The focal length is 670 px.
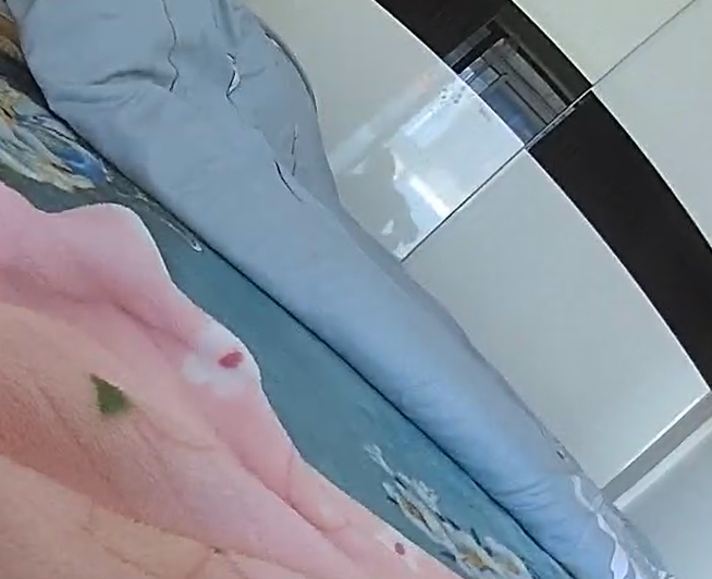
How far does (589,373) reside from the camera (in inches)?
78.08

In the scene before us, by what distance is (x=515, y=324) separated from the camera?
194.1cm

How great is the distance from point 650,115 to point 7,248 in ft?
6.558

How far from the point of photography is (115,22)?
54.3cm

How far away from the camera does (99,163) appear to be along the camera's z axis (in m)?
0.516

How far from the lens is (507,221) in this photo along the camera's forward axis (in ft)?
6.189

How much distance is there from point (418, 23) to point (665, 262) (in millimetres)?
995

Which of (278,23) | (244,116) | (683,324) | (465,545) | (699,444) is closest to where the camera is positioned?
(465,545)

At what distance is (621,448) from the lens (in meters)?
2.035

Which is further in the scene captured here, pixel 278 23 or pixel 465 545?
pixel 278 23

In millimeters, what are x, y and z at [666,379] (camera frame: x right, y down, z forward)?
(1004, 228, 2004)

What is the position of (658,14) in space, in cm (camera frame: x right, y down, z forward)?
(89.5, -89.8, 177.9)

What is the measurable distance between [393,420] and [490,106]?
1457 millimetres

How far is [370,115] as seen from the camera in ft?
5.911

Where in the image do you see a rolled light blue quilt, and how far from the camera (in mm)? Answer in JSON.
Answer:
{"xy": [172, 65], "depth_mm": 626}

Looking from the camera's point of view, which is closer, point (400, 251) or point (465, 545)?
point (465, 545)

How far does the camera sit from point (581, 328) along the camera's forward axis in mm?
1957

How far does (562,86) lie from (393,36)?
482 millimetres
